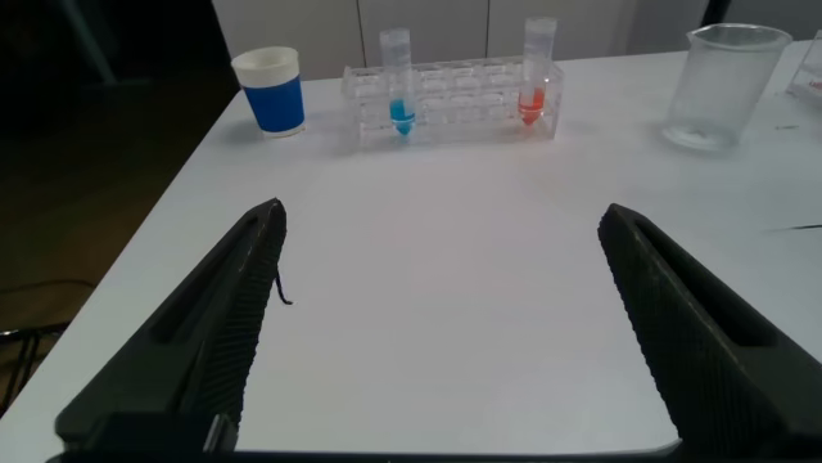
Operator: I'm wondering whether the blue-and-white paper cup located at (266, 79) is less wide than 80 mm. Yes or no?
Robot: Yes
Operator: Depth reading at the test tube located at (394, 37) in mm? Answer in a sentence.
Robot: The photo places the test tube located at (394, 37) at a depth of 437 mm.
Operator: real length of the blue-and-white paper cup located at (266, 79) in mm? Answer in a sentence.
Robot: The longest measurement of the blue-and-white paper cup located at (266, 79) is around 109 mm.
